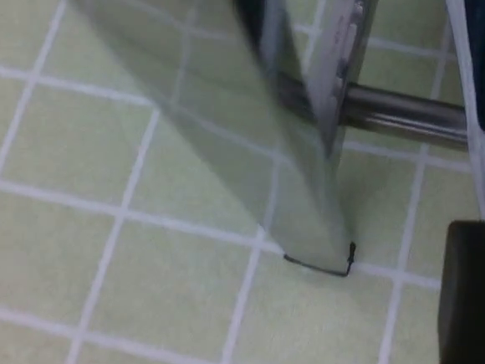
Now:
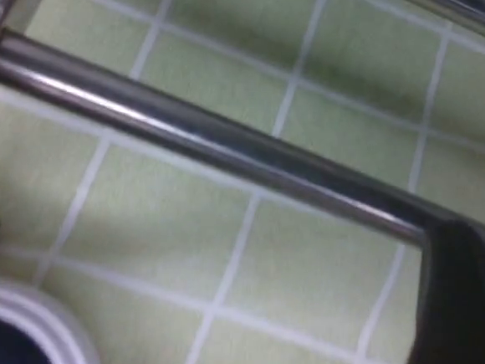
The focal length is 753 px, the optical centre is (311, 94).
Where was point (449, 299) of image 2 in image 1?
on the gripper
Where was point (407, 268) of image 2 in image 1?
out of view
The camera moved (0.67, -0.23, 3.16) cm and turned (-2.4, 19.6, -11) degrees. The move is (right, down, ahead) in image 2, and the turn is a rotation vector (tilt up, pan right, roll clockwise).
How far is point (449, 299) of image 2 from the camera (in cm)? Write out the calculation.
Same point in image 1: it moves with the camera, so can't triangulate
Depth by eye ≈ 9.3 cm
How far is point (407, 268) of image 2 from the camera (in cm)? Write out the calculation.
Same point in image 1: out of view, so can't triangulate
Depth by eye ≈ 24.2 cm
